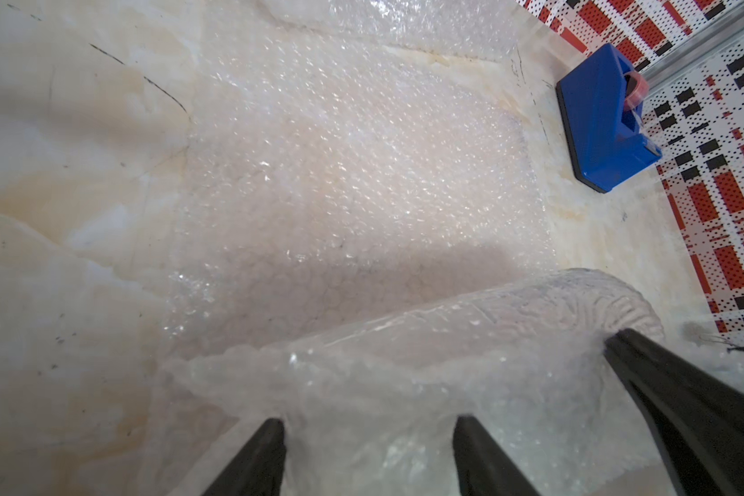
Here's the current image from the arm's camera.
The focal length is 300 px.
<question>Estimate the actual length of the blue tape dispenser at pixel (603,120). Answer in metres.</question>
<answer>About 0.158 m, I think.</answer>
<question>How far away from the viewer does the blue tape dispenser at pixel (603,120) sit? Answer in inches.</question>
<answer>13.6 in from the camera.</answer>
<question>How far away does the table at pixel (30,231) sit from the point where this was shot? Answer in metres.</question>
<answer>0.114 m, roughly.</answer>
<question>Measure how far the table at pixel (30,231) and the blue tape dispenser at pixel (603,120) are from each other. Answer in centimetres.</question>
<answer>I'd say 48.6 cm.</answer>
